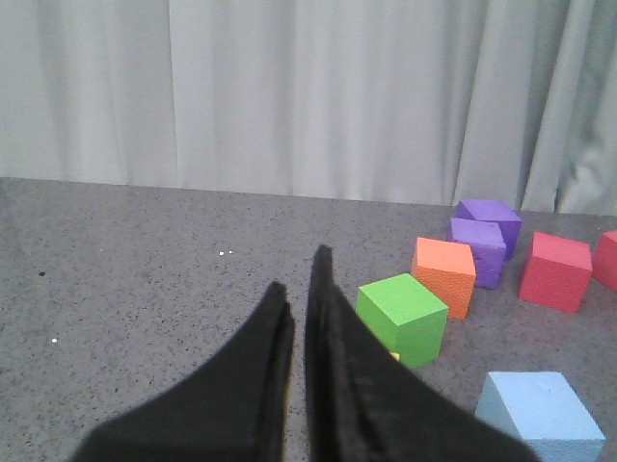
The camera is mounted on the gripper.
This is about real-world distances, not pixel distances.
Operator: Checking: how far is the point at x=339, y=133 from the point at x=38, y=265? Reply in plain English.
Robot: Somewhere around 44.1 cm.
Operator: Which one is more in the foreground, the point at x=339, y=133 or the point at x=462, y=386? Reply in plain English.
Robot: Going with the point at x=462, y=386.
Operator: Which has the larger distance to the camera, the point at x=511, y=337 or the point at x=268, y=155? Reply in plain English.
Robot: Looks like the point at x=268, y=155.
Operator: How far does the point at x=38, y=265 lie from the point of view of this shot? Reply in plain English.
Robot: Estimated at 56.8 cm.
